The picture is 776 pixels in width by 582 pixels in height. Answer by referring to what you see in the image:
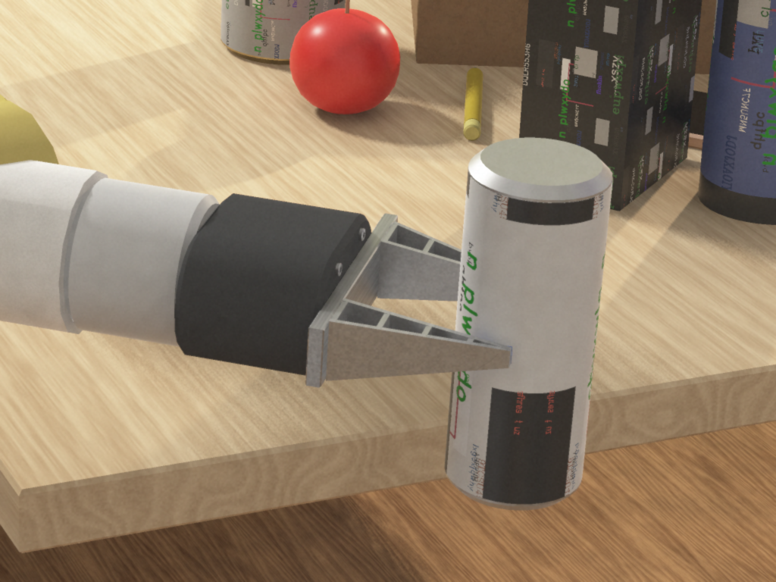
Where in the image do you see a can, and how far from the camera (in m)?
(533, 312), 1.045 m

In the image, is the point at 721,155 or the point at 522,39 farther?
the point at 522,39

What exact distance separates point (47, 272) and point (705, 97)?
0.64m

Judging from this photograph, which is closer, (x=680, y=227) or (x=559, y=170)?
(x=559, y=170)

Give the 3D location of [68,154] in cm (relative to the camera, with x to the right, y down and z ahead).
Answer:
(-17.0, -7.3, 152.8)

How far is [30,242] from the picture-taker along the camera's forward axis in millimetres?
1082

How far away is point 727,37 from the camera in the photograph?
1.46 m

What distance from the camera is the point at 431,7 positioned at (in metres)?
1.67

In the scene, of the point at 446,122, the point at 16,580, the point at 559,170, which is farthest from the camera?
the point at 16,580

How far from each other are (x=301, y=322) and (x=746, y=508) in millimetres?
1685

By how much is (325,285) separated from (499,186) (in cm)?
7.6

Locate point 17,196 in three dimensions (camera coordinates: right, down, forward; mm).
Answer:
(-141, -36, 1089)

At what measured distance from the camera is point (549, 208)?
1.03 metres

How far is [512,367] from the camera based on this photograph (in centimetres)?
105.5

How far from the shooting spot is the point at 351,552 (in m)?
2.57

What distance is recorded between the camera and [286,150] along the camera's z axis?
5.078ft

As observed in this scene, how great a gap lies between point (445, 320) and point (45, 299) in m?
0.31

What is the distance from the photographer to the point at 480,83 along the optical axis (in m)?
1.64
